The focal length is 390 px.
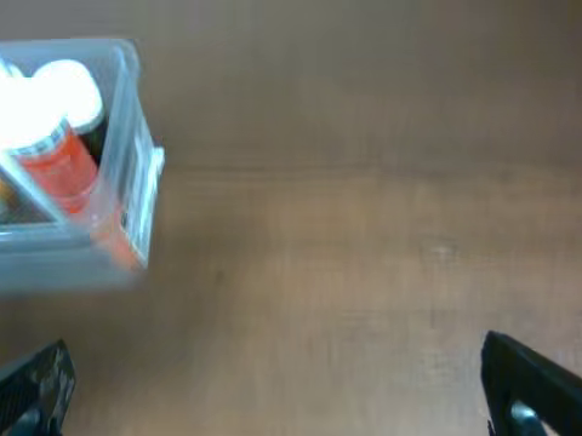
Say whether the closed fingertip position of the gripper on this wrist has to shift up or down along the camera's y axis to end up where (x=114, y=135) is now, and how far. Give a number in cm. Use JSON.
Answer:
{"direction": "up", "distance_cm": 7.8}

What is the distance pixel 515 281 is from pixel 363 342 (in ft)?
0.36

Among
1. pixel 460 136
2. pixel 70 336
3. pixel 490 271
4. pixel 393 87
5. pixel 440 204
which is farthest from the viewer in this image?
pixel 393 87

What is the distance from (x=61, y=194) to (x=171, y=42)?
0.848 feet

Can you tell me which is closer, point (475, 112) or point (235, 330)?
point (235, 330)

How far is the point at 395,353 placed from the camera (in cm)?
24.5

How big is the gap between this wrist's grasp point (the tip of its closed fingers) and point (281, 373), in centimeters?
15.4

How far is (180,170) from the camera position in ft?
1.00

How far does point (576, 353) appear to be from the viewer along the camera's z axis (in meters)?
0.25

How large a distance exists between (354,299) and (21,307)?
0.732 ft

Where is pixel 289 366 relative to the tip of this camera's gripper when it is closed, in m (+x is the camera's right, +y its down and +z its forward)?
(0.006, 0.056, 0.145)

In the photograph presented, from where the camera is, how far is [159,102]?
0.34m

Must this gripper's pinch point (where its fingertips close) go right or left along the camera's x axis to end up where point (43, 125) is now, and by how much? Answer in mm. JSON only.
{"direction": "left", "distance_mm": 91}

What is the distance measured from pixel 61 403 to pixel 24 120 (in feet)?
0.38

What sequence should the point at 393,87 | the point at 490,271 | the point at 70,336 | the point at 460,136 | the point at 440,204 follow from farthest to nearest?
the point at 393,87 > the point at 460,136 > the point at 440,204 > the point at 490,271 > the point at 70,336

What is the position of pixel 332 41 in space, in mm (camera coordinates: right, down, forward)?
(40, -170, 380)

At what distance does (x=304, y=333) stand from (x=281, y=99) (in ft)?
0.66

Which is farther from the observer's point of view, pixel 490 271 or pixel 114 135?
pixel 490 271

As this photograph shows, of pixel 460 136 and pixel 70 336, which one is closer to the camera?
pixel 70 336

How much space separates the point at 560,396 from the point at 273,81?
1.077ft

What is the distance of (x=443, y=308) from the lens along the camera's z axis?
0.850 feet

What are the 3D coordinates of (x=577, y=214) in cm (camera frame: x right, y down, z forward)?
(20.3, -0.2, 29.4)

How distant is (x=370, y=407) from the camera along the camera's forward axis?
23.0 centimetres

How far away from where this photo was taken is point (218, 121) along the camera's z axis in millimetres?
330

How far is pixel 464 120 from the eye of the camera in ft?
1.10

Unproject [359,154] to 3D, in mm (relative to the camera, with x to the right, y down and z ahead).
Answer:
(53, -50, 316)

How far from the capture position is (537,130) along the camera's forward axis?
0.33 m
